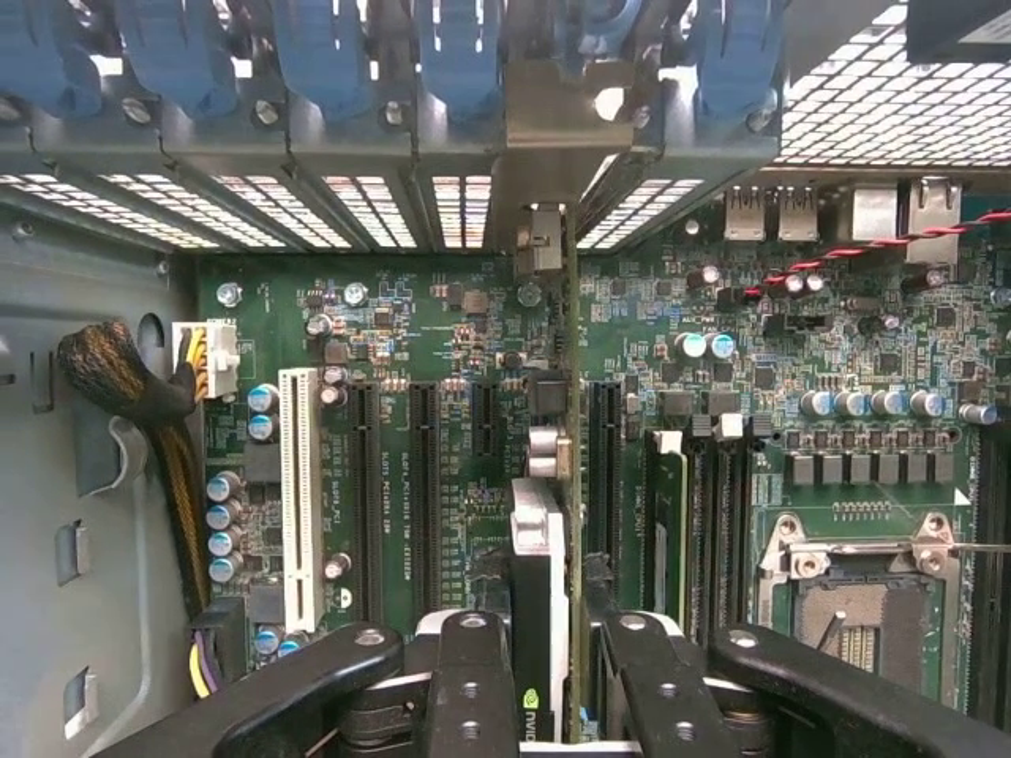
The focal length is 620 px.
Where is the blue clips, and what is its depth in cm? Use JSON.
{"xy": [318, 46], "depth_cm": 8.6}
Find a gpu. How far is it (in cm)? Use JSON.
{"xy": [537, 551], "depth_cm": 13.7}
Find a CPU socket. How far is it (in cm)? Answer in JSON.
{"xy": [861, 585], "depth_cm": 22.3}
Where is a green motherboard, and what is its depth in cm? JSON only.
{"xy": [427, 315], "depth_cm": 21.1}
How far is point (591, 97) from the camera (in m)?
0.101
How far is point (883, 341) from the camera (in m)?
0.220
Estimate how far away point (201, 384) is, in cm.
18.2
